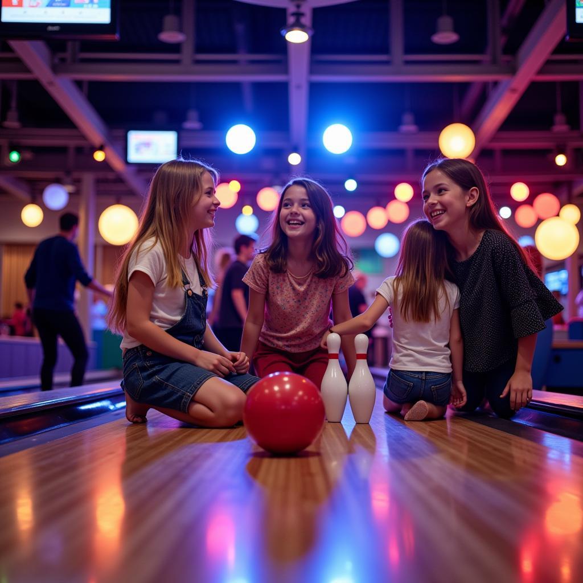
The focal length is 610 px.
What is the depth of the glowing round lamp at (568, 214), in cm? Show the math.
Edges: (561, 207), (580, 218)
Physical span ≈ 26.1 cm
Apparent span = √((580 − 561)² + (218 − 207)²) = 22 px
Depth = focal length × physical span ÷ apparent span = 610 × 26.1 ÷ 22 = 723.7 cm
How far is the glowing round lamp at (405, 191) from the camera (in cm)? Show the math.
Edges: (404, 182), (404, 202)
Physical span ≈ 25.6 cm
Apparent span = 202 − 182 = 20 px
Depth = focal length × physical span ÷ apparent span = 610 × 25.6 ÷ 20 = 780.8 cm
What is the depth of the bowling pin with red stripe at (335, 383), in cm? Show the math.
Edges: (334, 333), (334, 422)
Physical span ≈ 32.6 cm
Apparent span = 422 − 333 = 89 px
Depth = focal length × physical span ÷ apparent span = 610 × 32.6 ÷ 89 = 223.4 cm
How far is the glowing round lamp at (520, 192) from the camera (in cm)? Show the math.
Edges: (519, 182), (519, 202)
Physical span ≈ 24.3 cm
Apparent span = 202 − 182 = 20 px
Depth = focal length × physical span ÷ apparent span = 610 × 24.3 ÷ 20 = 741.1 cm
